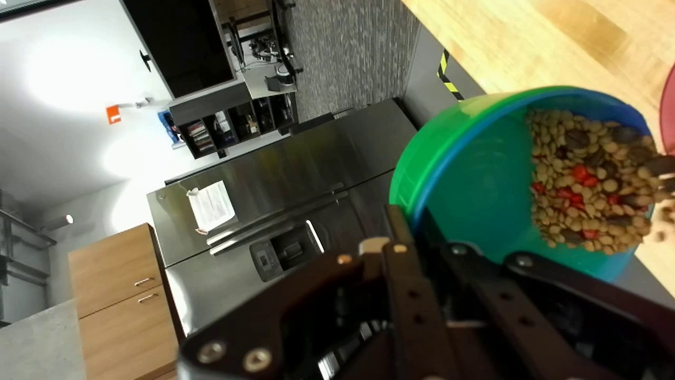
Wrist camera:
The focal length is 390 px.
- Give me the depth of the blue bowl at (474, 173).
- 20.6 centimeters.
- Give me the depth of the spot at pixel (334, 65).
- 363.0 centimeters.
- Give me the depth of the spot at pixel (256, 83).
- 490.8 centimeters.
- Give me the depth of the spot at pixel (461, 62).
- 39.7 centimeters.
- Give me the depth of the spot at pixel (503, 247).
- 21.4 centimeters.
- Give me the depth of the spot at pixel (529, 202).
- 21.0 centimeters.
